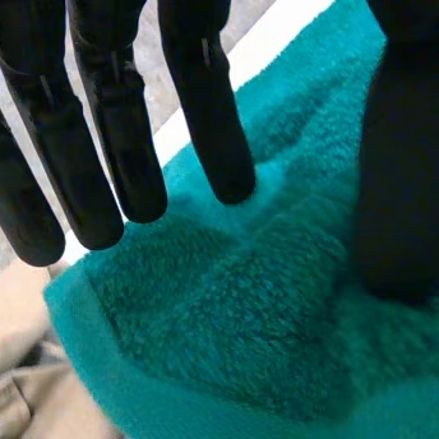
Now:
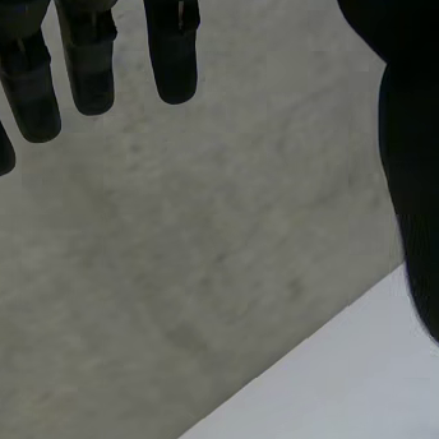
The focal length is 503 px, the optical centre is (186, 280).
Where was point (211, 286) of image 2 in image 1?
out of view
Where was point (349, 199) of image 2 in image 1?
out of view
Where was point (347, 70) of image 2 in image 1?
out of view
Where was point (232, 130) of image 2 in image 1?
out of view
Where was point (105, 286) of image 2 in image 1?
out of view
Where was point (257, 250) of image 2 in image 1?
out of view
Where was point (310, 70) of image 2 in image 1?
out of view
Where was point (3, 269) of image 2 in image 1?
out of view
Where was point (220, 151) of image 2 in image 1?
out of view
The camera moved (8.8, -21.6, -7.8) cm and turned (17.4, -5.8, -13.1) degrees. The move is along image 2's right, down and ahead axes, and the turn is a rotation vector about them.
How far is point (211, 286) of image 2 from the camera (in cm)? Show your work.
Match in image 1: out of view, so can't triangulate
Estimated depth ≈ 68.9 cm
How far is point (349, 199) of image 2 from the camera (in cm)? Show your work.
Match in image 1: out of view, so can't triangulate
Estimated depth ≈ 77.8 cm
